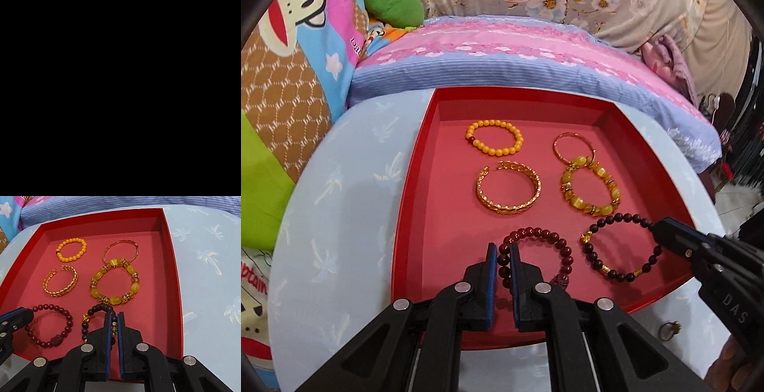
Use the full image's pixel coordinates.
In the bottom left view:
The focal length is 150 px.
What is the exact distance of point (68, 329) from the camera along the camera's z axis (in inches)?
6.92

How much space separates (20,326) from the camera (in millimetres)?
138

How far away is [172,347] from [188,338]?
3.0cm

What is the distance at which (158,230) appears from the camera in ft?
0.823

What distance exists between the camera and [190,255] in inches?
8.32

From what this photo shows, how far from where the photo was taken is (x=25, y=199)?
417 millimetres

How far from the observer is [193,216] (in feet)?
0.876

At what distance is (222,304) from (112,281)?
0.501ft

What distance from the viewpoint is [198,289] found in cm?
18.0

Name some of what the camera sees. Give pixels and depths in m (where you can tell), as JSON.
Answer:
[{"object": "dark bead bracelet", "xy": [95, 310]}, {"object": "blue table", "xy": [236, 312], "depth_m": 0.151}]

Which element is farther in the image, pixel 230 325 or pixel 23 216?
pixel 23 216

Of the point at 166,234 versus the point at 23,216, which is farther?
the point at 23,216

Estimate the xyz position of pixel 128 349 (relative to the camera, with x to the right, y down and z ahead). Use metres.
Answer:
(0.005, 0.031, 0.083)

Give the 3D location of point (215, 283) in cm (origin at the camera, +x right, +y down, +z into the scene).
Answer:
(12.9, -1.1, 17.8)

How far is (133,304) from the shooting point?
0.185 metres

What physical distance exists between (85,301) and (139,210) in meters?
0.168
